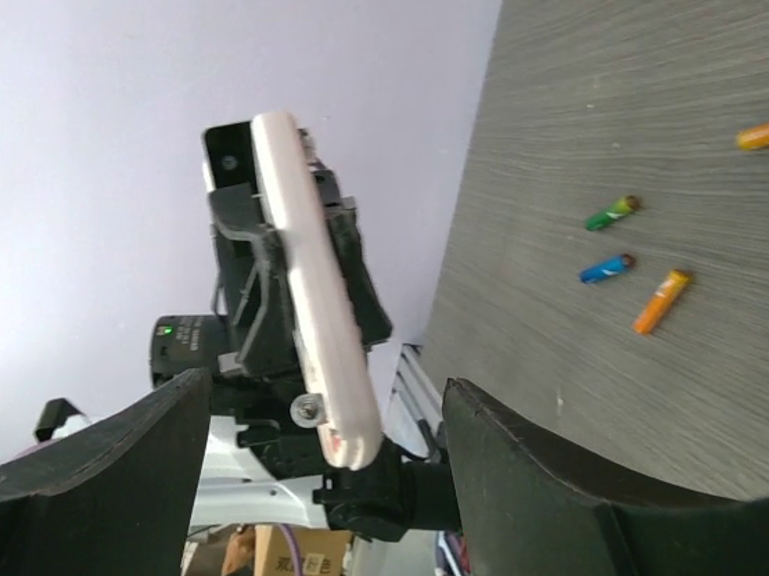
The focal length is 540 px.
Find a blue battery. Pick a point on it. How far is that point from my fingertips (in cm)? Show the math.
Where the fingertips would meet: at (325, 385), depth ≈ 14.9 cm
Blue battery: at (615, 265), depth ≈ 34.6 cm
Forward = object depth - fingertip depth = 34.6 - 14.9 = 19.7 cm
Right of the fingertips ≈ 18.2 cm
Down from the fingertips ≈ -5.3 cm
Total distance = √(forward² + right² + down²) = √(19.7² + 18.2² + (-5.3)²) = 27.3 cm
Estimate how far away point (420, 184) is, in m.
0.718
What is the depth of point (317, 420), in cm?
17.1
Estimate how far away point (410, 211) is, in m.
0.729
